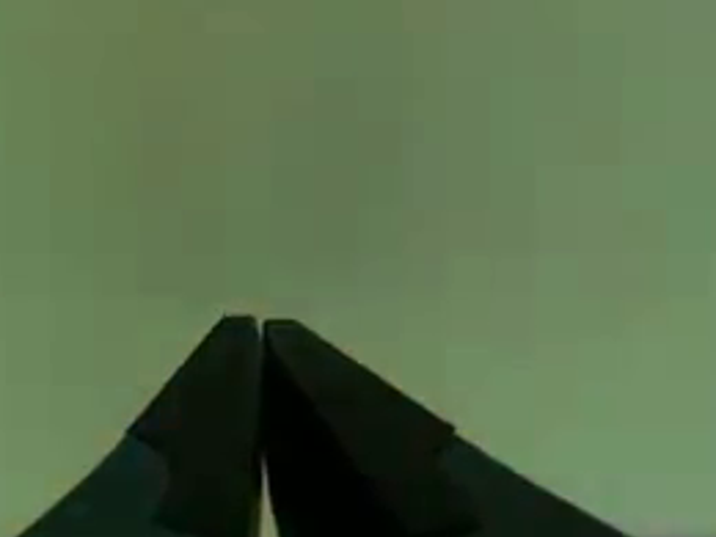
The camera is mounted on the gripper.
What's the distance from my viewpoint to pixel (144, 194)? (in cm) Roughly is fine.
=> Looks like 12cm.
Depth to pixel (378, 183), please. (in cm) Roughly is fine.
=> The camera is 12cm from pixel (378, 183).
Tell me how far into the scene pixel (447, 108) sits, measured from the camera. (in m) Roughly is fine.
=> Roughly 0.12m.
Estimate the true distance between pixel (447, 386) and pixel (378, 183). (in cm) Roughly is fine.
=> About 3cm.
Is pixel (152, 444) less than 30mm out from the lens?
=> no
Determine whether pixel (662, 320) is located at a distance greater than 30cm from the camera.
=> no
